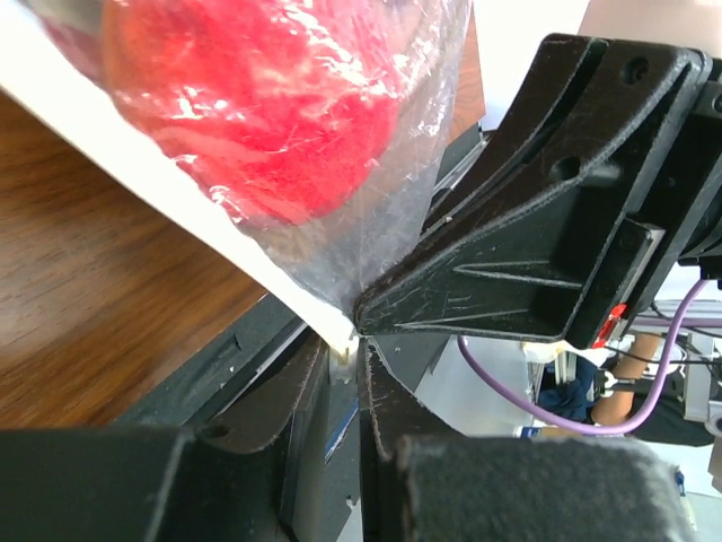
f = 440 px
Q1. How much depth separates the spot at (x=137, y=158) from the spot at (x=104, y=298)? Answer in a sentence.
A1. Depth-wise, the spot at (x=104, y=298) exceeds the spot at (x=137, y=158) by 42 millimeters.

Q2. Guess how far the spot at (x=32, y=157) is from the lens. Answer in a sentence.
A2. The camera depth at the spot at (x=32, y=157) is 122 millimeters.

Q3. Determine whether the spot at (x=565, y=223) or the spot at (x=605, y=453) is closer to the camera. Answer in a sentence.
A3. Looking at the spot at (x=565, y=223) and the spot at (x=605, y=453), the camera sits closer to the spot at (x=605, y=453).

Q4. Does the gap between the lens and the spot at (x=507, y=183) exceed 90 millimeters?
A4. yes

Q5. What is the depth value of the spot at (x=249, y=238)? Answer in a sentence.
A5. Looking through the camera, the spot at (x=249, y=238) is about 119 millimeters away.

